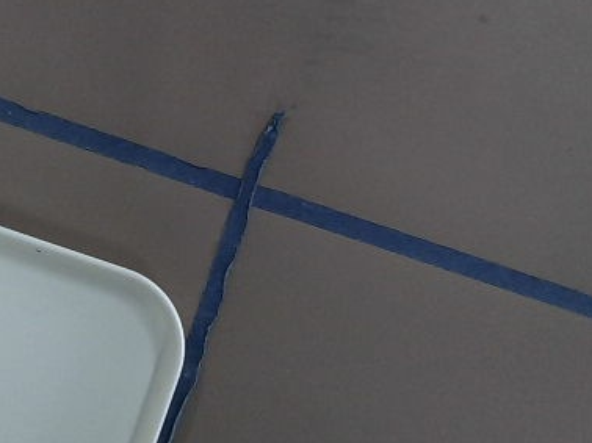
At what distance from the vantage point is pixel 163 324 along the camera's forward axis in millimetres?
308

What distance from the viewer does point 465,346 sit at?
0.34 meters

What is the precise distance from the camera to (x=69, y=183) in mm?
311

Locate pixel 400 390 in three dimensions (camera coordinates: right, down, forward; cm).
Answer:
(4.6, 7.5, 33.1)

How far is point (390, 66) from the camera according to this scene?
33.6 cm

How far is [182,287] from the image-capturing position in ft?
1.04

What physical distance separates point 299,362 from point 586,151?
0.538ft

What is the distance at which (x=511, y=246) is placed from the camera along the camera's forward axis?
342 millimetres

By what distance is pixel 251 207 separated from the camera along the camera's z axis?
323 mm

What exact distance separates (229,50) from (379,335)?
0.473 feet

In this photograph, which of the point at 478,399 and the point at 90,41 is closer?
the point at 90,41

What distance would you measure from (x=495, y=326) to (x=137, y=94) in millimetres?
192

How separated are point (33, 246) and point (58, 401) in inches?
2.65

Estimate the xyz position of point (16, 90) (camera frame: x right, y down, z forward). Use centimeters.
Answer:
(-12.2, -5.8, 30.9)

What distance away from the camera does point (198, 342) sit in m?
0.32

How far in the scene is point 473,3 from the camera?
344mm

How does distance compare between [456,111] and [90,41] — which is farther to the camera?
[456,111]

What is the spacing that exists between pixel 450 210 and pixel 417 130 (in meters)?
0.04

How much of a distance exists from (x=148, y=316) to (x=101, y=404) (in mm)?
43

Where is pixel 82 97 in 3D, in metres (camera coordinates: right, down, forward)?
(-0.094, -0.054, 0.313)

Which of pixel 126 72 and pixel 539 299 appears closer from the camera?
pixel 126 72
